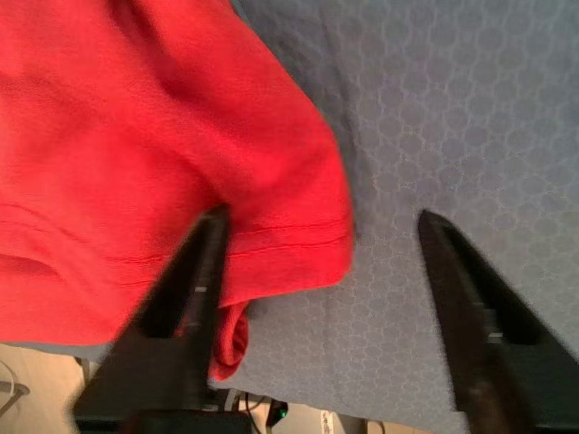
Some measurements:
> Seen from the camera, which is farther off, the spot at pixel (573, 103) or the spot at pixel (335, 386)?
the spot at pixel (335, 386)
> Give me the range from the camera to the spot at pixel (67, 369). (Unit: centimeters) Round it.
approx. 125 cm
> Need to know if the spot at pixel (382, 357) is further from the camera than the spot at pixel (8, 355). Write 1 for yes and 0 for no.
0
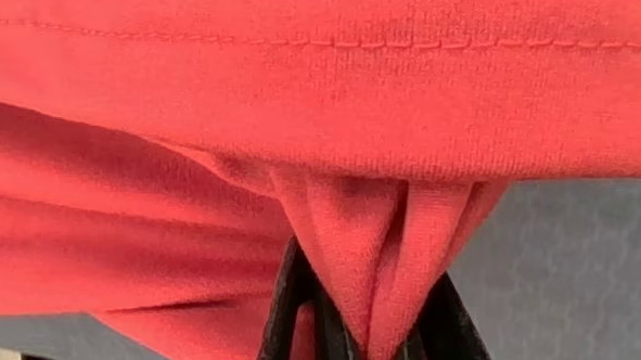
> Give me the range from the camera to the spot at pixel (549, 221). (Unit: centimeters) Round it.
approx. 14 cm
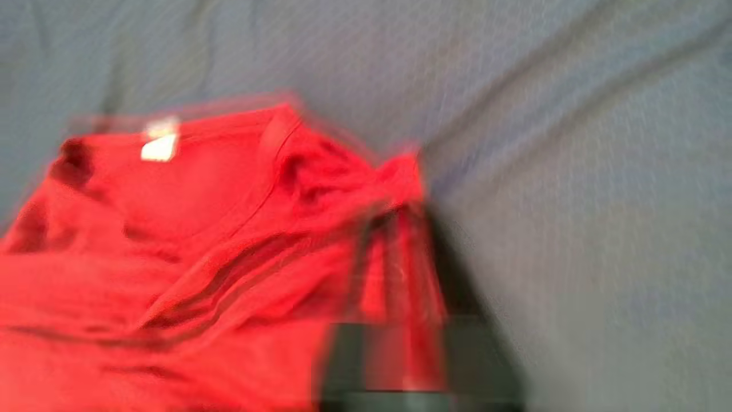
> Give me the range from the camera to the spot at pixel (725, 207). (Unit: centimeters) Round it.
approx. 19 cm
